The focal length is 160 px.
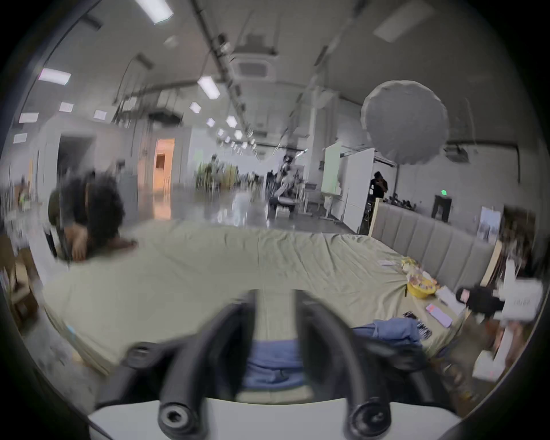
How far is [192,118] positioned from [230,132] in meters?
1.941

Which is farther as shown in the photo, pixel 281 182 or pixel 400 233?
pixel 281 182

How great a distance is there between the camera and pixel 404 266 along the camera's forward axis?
80.1 centimetres

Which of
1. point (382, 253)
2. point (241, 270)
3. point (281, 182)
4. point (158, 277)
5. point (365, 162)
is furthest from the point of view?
point (281, 182)

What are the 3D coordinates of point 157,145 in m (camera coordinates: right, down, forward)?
(-5.333, -3.400, 5.660)

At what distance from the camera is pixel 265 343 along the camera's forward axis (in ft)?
1.116

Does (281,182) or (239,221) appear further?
(281,182)

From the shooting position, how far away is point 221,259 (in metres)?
0.738

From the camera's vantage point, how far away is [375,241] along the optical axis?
125.7cm

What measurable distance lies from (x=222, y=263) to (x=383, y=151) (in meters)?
1.643

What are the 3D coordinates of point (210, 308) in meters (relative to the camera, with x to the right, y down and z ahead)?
(-0.199, 0.270, 0.433)

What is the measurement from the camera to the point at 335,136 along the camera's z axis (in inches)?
226.38

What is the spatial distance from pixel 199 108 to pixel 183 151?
2.156 m

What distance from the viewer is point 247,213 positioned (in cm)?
394.0

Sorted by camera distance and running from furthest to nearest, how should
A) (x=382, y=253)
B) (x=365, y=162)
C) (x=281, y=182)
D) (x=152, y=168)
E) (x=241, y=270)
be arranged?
(x=152, y=168) → (x=281, y=182) → (x=365, y=162) → (x=382, y=253) → (x=241, y=270)

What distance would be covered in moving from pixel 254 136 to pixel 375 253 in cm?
773.5

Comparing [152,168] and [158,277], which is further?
[152,168]

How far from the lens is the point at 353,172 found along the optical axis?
135.92 inches

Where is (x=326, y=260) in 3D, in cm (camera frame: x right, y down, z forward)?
(28.4, 22.1, 85.9)

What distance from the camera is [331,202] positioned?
4558mm

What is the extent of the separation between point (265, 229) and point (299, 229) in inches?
76.34

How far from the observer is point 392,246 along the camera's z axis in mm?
1131

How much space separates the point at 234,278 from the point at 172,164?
7468 mm
